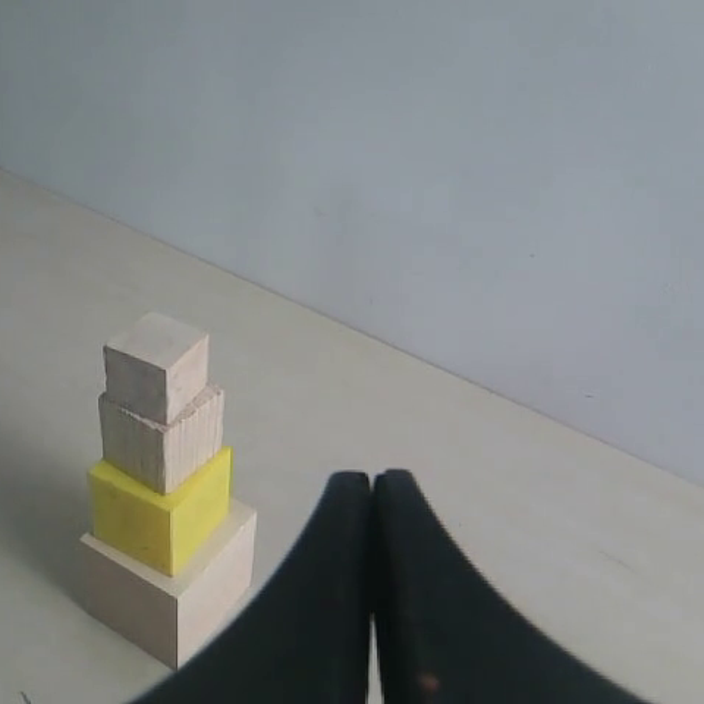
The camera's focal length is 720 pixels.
Input: Planning a pinch grasp on the smaller pale wood cube at column 157, row 360: how wide is it? No need to be exact.
Output: 6 centimeters wide.
Input: Guess how far the smaller pale wood cube at column 157, row 360 is from the lens. No need to be exact.
Output: About 38 centimeters from the camera.
